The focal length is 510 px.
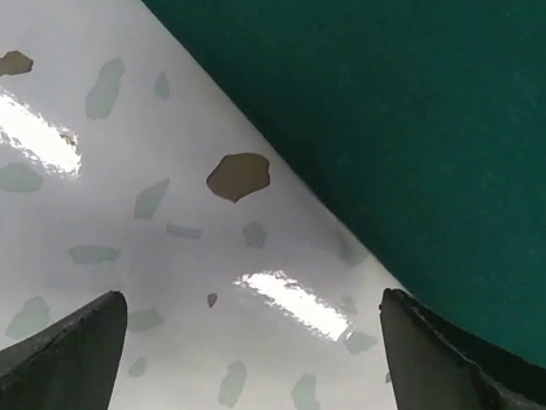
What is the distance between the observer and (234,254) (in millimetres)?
159

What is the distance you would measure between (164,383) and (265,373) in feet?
0.114

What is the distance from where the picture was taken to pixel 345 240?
0.162 metres

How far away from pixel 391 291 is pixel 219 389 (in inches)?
2.79

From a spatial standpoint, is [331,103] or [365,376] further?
[365,376]

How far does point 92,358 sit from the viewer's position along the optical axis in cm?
11.9

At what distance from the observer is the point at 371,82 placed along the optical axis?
0.146m

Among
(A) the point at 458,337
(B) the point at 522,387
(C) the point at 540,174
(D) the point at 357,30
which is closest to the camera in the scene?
(B) the point at 522,387

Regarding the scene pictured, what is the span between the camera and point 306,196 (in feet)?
0.511

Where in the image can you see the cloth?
(442, 95)

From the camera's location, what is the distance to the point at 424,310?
0.404 feet

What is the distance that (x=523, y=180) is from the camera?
16.1 centimetres

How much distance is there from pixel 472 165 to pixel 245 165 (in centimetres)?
7.1

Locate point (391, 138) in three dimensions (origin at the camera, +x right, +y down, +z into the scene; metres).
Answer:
(0.036, -0.020, 0.152)

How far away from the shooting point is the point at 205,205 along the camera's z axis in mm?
153

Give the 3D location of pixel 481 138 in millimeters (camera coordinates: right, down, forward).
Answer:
(65, -21, 155)

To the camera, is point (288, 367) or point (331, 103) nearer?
point (331, 103)

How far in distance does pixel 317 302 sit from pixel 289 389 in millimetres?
36
